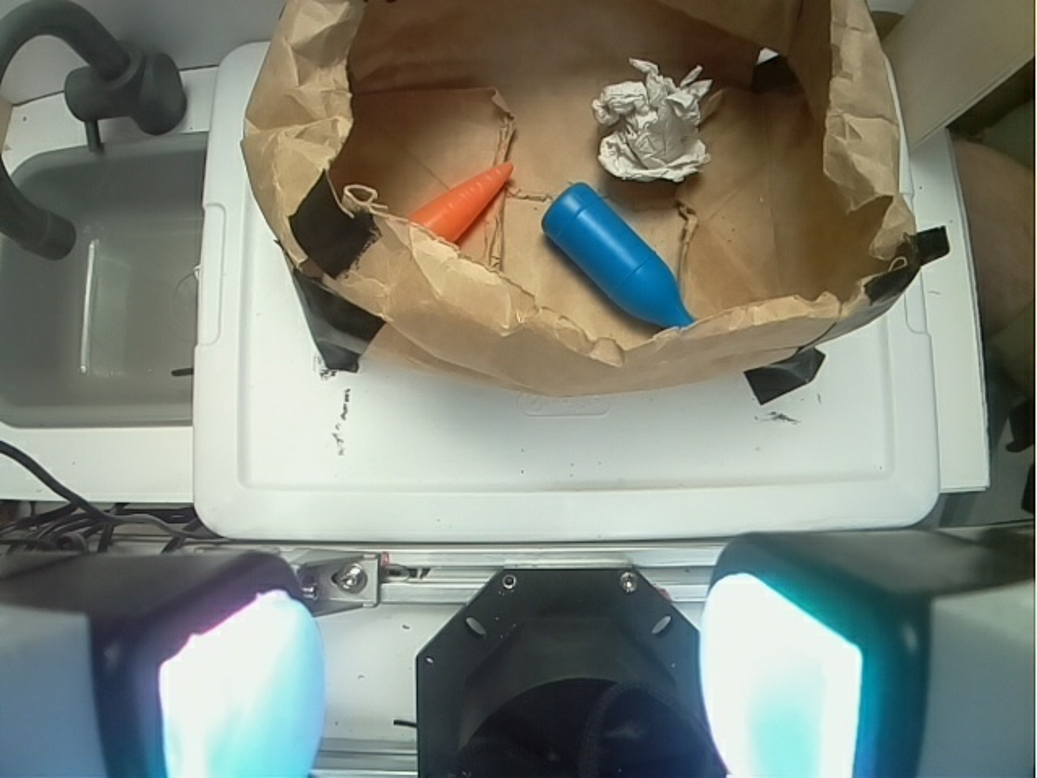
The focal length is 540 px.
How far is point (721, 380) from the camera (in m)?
0.289
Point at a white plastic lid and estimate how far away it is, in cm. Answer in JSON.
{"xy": [551, 461], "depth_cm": 28.7}
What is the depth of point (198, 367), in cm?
29.6
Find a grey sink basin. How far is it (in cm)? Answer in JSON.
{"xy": [99, 299], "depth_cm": 34.4}
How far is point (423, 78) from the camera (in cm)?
30.0
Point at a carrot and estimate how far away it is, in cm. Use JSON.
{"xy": [460, 205], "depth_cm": 28.1}
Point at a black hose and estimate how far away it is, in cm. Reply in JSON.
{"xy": [102, 67], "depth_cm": 27.8}
